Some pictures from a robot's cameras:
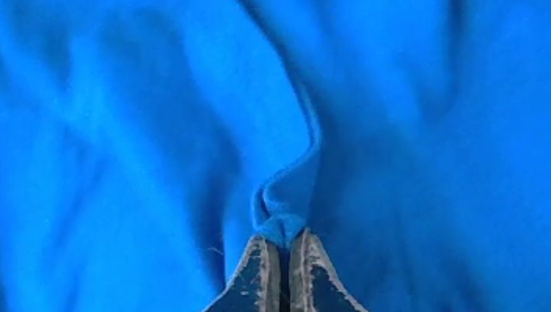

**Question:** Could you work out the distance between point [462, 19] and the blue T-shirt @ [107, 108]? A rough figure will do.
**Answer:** 102 mm.

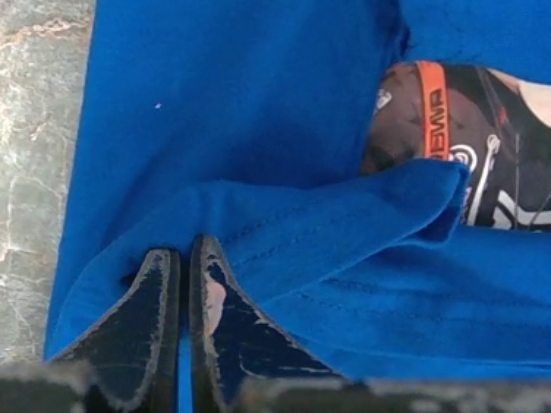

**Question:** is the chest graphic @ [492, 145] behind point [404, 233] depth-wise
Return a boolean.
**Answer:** True

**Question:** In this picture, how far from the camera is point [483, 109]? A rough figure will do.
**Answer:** 198 mm.

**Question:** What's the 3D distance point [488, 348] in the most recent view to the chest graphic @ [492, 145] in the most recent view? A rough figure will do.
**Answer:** 60 mm.

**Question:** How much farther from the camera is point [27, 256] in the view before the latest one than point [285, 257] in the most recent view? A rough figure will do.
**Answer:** 55 mm.

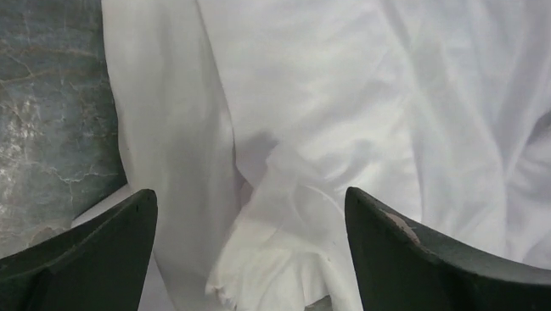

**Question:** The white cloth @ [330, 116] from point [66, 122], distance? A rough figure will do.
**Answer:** 201 mm.

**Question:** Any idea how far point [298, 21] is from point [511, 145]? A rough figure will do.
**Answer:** 306 mm.

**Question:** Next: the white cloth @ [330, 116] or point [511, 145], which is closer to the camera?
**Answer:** The white cloth @ [330, 116].

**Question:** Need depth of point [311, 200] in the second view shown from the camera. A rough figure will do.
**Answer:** 167 mm.

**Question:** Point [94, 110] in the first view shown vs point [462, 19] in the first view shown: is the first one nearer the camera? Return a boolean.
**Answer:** False

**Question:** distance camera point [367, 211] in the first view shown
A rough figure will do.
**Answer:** 179 mm.

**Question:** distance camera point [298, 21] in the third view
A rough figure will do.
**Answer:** 292 mm.

